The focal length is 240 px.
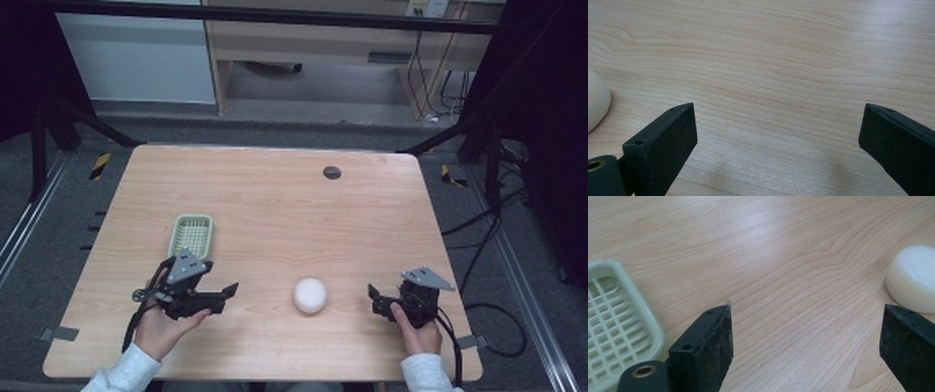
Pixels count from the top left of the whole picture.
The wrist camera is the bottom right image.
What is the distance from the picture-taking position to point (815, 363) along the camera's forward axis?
0.182 meters

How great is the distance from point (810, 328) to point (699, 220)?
20.2 cm

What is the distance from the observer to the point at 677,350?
0.069m

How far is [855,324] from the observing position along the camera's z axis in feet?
0.668

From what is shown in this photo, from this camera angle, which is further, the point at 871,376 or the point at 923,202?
the point at 923,202

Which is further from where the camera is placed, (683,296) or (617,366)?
(683,296)

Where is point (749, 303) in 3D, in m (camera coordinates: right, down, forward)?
(-0.010, 0.009, 0.223)

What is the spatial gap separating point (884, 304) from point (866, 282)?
0.030 meters

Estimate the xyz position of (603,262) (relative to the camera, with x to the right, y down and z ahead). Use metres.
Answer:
(-0.134, -0.027, 0.216)

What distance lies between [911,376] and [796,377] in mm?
109

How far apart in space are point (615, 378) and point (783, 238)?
0.213 metres

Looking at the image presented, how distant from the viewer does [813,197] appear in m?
0.344

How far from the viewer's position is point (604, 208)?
0.330 meters

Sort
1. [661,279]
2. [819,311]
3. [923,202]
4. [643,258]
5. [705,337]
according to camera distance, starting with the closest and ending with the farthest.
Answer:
[705,337]
[819,311]
[661,279]
[643,258]
[923,202]

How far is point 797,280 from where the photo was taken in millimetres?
240

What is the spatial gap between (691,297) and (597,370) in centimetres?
9.1

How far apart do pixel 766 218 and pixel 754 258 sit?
0.078 m

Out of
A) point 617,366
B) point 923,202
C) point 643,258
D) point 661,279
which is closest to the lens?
point 617,366

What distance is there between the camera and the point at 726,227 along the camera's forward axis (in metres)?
0.301

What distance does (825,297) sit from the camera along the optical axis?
0.225 m

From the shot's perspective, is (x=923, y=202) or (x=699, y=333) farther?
(x=923, y=202)

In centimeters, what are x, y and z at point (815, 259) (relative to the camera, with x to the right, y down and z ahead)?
(6.0, -3.8, 26.0)

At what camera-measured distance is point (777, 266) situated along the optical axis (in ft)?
0.835
